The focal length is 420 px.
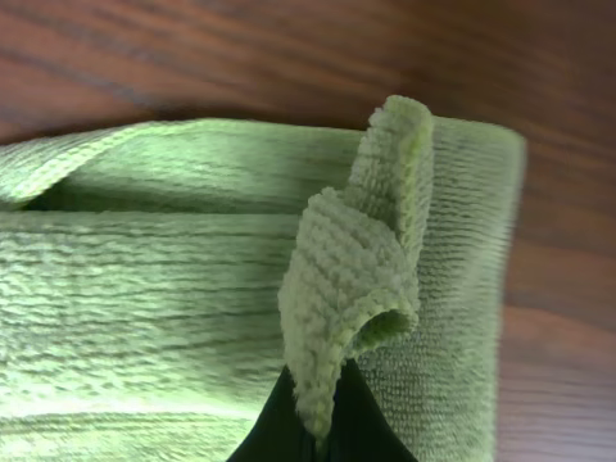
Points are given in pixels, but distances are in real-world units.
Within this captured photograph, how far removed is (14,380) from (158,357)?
0.119ft

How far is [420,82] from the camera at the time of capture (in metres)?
0.140

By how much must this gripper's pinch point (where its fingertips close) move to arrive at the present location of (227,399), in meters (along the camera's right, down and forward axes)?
(-0.025, 0.016, 0.029)

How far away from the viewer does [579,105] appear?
152mm

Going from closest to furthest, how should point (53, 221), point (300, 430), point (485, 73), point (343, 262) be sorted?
point (300, 430), point (343, 262), point (53, 221), point (485, 73)

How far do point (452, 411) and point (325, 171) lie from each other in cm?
10.0

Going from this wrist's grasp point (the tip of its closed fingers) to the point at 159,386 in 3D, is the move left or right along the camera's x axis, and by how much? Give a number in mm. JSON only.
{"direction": "left", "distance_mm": 43}

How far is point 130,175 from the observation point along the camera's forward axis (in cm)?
12.6

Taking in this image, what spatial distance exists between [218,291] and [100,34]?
8.3cm

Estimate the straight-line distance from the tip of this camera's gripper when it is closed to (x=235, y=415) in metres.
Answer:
0.049

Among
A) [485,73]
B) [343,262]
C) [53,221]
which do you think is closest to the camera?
[343,262]

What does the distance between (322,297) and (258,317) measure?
44 mm

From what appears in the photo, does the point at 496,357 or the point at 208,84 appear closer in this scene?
the point at 208,84

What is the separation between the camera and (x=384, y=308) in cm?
8.3

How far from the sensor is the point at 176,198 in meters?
0.130

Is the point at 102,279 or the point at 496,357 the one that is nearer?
the point at 102,279

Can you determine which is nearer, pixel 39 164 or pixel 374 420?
pixel 374 420

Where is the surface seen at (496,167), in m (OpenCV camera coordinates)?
(0.067, -0.023, 0.148)

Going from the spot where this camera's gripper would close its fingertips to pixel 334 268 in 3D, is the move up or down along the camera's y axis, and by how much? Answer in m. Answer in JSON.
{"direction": "up", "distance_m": 0.026}

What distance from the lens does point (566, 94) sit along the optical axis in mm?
150

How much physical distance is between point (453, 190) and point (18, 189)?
0.135 meters

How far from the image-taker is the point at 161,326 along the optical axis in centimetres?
11.9

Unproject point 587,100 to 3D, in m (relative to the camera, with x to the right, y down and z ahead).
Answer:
(0.104, -0.049, 0.152)

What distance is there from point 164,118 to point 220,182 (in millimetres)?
26

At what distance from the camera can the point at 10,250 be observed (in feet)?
0.362

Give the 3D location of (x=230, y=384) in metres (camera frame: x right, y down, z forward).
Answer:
(-0.023, 0.045, 0.123)

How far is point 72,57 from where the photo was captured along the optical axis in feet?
0.397
